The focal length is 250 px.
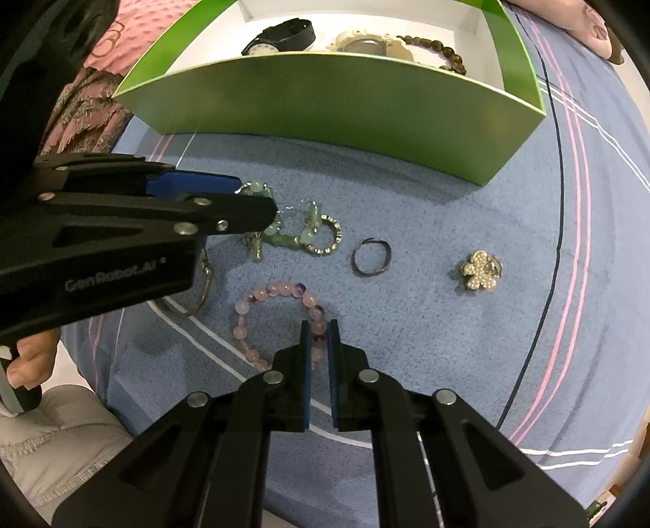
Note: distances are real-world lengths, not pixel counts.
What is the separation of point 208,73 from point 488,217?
176 millimetres

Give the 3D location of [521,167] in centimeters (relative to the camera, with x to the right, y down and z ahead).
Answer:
(13.6, -6.7, 11.9)

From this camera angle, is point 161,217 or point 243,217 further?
point 243,217

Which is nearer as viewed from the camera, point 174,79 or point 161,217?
point 161,217

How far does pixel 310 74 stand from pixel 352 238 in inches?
3.44

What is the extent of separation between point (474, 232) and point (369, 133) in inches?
3.18

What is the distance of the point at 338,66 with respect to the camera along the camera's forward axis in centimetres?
7.7

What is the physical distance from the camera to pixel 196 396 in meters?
0.064

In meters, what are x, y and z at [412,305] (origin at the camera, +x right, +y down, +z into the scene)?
(0.048, 0.021, 0.126)

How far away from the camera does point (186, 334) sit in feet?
0.492

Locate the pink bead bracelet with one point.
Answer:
(276,321)

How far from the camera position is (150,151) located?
18.4 cm

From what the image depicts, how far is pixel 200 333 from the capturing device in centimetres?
14.8

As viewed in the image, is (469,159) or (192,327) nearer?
(469,159)

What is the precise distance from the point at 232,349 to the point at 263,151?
0.132m

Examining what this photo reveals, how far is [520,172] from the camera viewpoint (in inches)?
4.69

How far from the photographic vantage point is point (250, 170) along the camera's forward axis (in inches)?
6.10

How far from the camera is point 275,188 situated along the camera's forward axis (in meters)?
0.149
